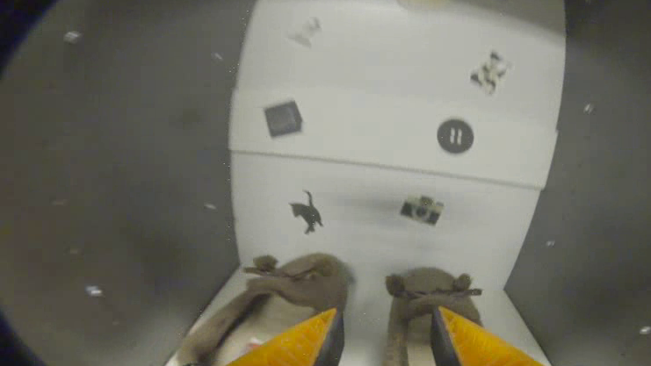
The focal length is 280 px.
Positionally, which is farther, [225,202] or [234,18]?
[225,202]

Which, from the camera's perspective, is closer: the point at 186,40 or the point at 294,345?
the point at 294,345

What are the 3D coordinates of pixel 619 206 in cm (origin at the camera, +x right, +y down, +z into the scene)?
(22.4, 1.6, 12.7)

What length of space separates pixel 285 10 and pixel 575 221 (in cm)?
39.6

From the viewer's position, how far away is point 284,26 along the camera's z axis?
266 millimetres

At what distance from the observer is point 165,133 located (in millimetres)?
191

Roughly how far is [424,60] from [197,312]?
1.211ft

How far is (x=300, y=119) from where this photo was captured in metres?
0.287

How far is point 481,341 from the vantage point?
9.4 centimetres

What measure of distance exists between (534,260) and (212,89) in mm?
394

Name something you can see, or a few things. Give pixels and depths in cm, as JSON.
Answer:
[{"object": "white back panel", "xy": [397, 111], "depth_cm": 26.7}, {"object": "shoe cabinet", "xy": [151, 173], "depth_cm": 18.1}]

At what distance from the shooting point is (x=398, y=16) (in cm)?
24.2

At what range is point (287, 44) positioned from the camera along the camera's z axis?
27.1cm

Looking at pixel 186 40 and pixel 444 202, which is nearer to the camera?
pixel 186 40

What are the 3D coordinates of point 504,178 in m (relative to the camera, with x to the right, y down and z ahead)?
(0.189, -0.008, 0.258)

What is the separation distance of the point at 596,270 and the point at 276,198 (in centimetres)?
33.0

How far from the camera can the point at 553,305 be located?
0.183 meters

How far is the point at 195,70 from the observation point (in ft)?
0.669
